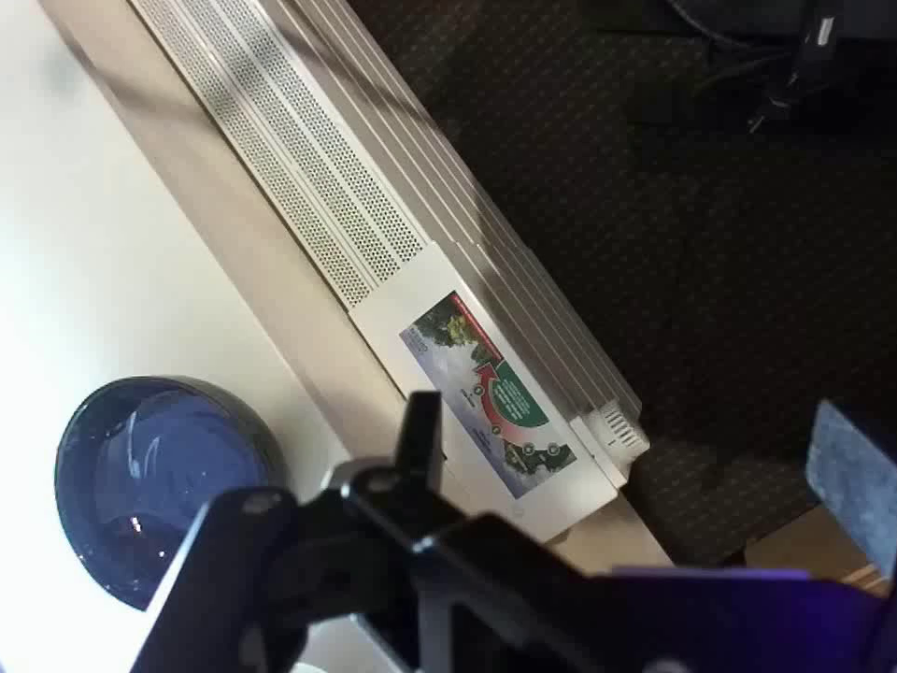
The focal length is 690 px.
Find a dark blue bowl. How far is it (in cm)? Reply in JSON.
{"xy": [168, 445], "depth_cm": 53.8}
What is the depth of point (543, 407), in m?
0.664
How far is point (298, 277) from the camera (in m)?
0.647
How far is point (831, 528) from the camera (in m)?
1.041
